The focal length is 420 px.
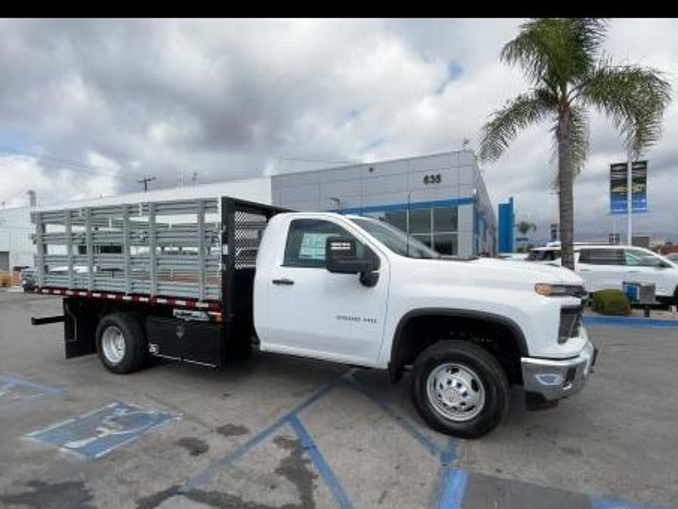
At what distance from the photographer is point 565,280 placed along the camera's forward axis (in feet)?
11.4

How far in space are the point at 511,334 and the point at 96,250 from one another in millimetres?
5242

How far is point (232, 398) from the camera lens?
4763mm

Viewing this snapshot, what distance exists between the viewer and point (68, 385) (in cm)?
534

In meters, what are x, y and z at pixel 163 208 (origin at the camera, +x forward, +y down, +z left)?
(5.08, -0.52, 2.06)

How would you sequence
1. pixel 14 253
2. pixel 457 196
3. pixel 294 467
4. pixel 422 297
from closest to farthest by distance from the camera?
pixel 294 467
pixel 422 297
pixel 457 196
pixel 14 253

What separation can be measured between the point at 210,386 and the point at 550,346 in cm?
394

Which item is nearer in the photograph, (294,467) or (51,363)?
(294,467)

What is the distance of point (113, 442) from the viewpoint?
3.65 m

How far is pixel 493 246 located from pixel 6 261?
150 ft

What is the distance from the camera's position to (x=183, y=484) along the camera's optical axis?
9.65 feet

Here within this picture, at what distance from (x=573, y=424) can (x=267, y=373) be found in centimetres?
376

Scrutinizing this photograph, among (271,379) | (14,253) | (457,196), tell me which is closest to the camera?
(271,379)

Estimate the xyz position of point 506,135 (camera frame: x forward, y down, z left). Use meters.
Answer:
(11.23, -3.13, -4.47)

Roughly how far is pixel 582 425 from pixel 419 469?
1937 mm

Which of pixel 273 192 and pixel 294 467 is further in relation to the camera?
pixel 273 192

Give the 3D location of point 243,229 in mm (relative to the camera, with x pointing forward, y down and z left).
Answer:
(5310, -292, 1186)

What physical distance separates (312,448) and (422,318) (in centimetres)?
155

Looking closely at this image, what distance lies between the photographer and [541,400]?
3492 mm

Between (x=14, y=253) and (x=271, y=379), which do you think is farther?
(x=14, y=253)

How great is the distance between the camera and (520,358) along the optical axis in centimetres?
356

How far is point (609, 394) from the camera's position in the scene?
4.76 metres

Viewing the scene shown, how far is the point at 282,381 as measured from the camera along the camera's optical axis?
5369 mm
